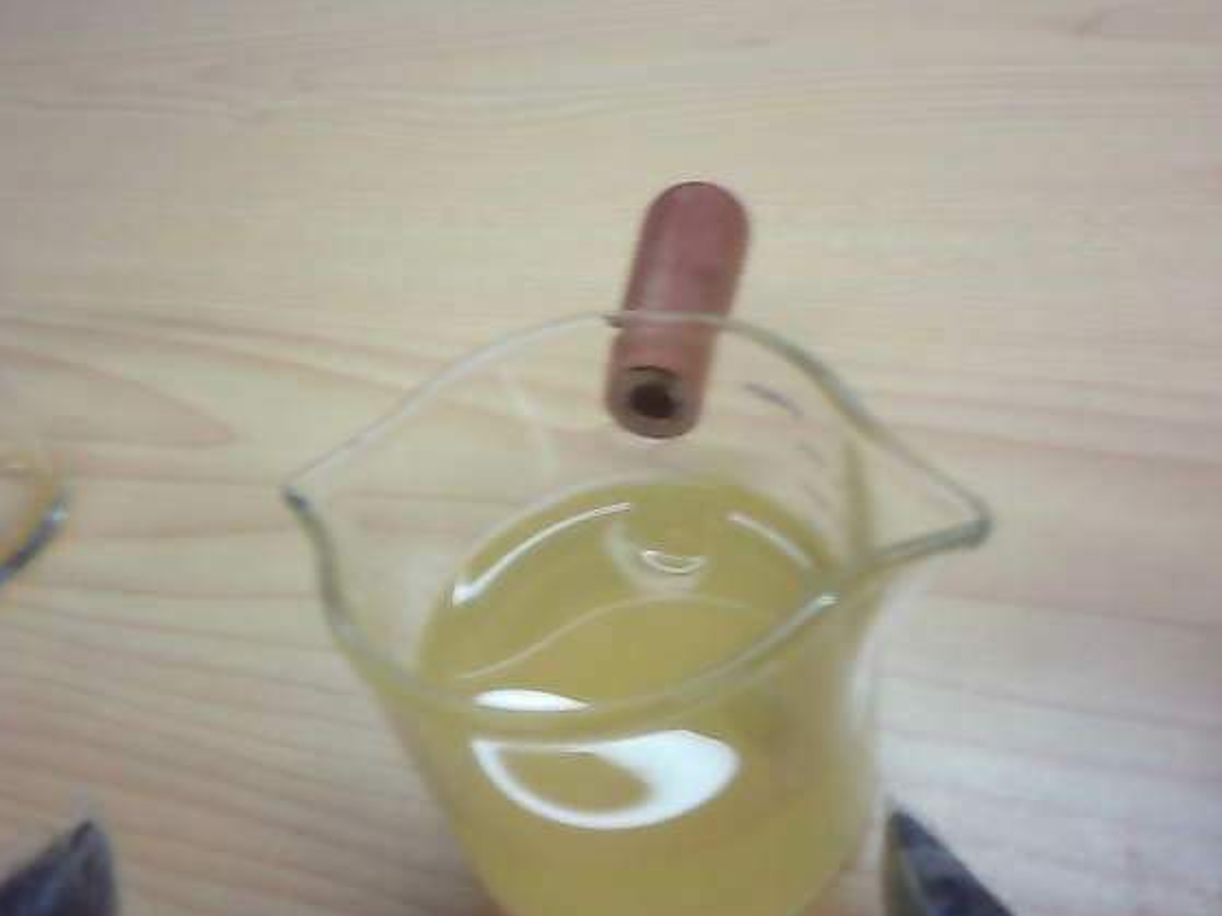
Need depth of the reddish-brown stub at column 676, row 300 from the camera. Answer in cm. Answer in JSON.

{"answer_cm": 14.3}

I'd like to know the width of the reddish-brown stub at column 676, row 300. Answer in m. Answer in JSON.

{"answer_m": 0.015}

